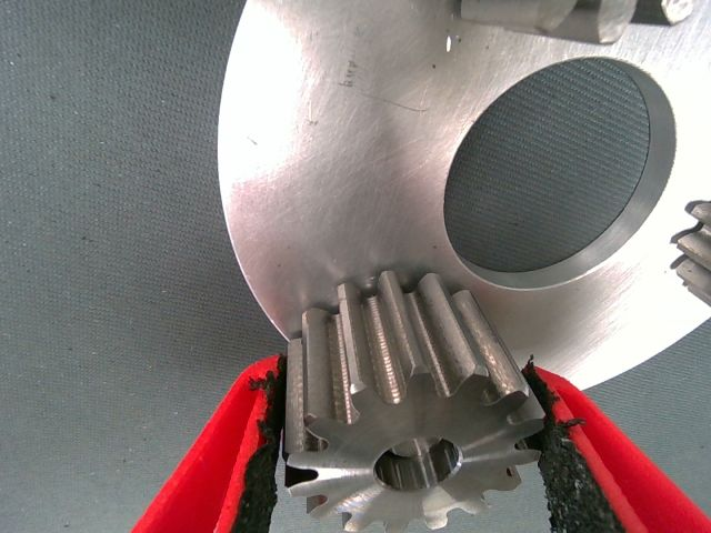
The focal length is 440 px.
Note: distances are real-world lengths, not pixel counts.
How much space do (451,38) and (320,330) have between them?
5.9 cm

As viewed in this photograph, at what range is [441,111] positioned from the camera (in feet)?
0.255

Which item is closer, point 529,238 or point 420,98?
point 420,98

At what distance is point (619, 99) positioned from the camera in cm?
9.0

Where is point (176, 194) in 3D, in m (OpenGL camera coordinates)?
(-0.038, 0.016, -0.088)

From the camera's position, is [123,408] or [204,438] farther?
[123,408]

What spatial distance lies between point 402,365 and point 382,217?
3.0 cm

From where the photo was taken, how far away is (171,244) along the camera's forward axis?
0.094 m

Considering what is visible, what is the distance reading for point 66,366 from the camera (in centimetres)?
10.7

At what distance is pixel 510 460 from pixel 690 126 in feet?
0.251

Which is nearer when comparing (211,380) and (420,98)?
(420,98)

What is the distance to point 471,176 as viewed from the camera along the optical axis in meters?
0.093

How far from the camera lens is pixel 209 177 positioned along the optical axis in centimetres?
8.7

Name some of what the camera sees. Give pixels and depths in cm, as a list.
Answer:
- larger gear [406,412]: 7.2 cm
- round silver plate [333,167]: 8.1 cm

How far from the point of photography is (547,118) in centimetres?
9.0

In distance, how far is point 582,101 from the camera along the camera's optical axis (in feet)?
0.292

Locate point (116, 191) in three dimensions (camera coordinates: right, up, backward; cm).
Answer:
(-4.9, 1.6, -8.6)
